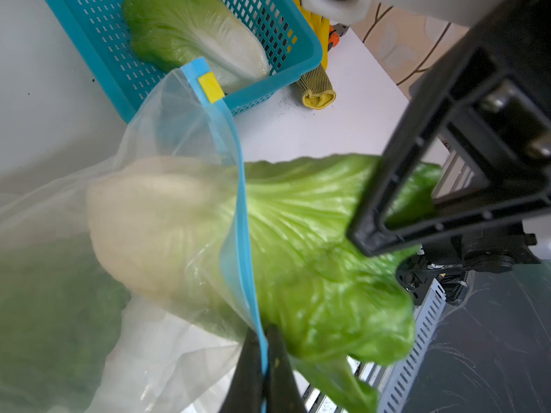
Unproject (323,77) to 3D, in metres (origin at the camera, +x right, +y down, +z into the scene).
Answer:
(0.080, -0.202, 0.388)

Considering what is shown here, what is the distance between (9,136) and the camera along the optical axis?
241 millimetres

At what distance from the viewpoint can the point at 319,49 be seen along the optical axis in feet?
1.006

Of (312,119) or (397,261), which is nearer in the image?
(397,261)

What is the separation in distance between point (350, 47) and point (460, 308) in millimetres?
524

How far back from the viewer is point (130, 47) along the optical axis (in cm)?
30.2

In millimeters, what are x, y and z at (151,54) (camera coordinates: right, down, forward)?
(-164, -188, 294)

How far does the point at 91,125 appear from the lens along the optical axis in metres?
0.275

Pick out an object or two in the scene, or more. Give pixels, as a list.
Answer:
- clear zipper bag (163,150)
- yellow slider (210,86)

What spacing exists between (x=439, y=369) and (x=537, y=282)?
0.357 metres

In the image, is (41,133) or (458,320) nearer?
(41,133)

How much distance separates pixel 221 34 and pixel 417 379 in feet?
1.737

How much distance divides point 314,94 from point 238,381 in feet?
1.324

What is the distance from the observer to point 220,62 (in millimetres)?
293

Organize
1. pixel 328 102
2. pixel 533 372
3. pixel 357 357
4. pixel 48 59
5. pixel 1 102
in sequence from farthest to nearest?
pixel 533 372 → pixel 328 102 → pixel 48 59 → pixel 1 102 → pixel 357 357

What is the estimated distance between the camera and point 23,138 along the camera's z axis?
0.807 feet

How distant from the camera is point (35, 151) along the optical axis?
0.811 feet

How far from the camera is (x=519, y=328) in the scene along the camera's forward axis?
18.46 inches
